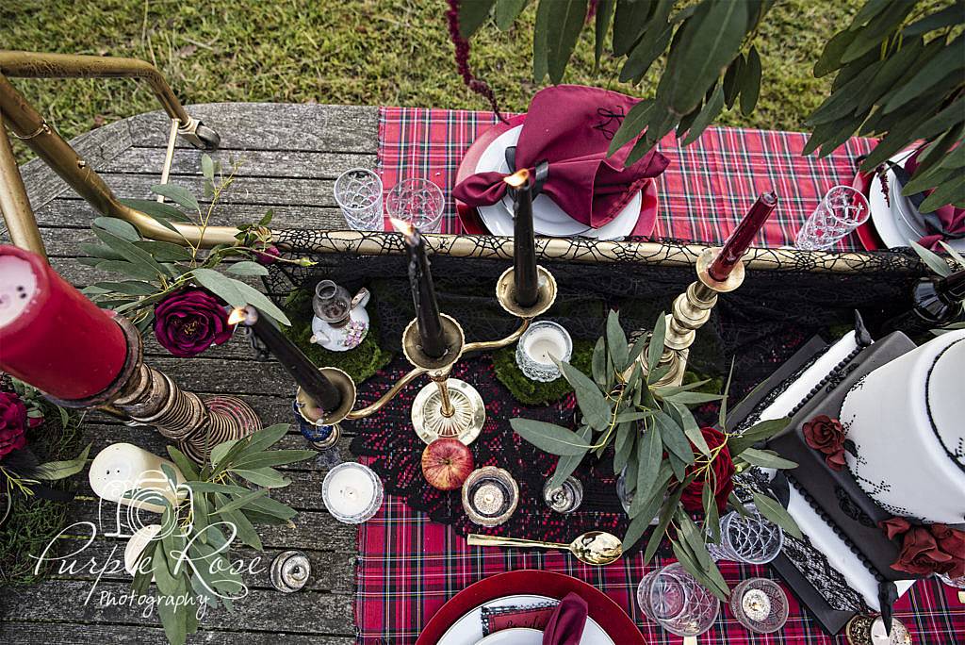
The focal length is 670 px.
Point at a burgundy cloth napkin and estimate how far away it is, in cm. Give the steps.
Position in the image: (574, 155)
Endpoints: (456, 186), (659, 153)
Size in pixels = sqrt((659 - 456)^2 + (186 - 153)^2) = 206 px
Real size: about 34.2 cm
Depth = focal length * real size / size in pixels = 670 * 34.2 / 206 = 111.2 cm
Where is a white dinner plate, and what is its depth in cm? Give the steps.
Position in the image: (544, 203)
Endpoints: (476, 170), (625, 236)
Size in pixels = sqrt((625 - 476)^2 + (236 - 170)^2) = 163 px
Real size: about 27.8 cm
Depth = focal length * real size / size in pixels = 670 * 27.8 / 163 = 114.3 cm
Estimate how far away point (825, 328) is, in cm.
113.7
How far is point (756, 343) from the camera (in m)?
1.134
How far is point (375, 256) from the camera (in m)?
1.063
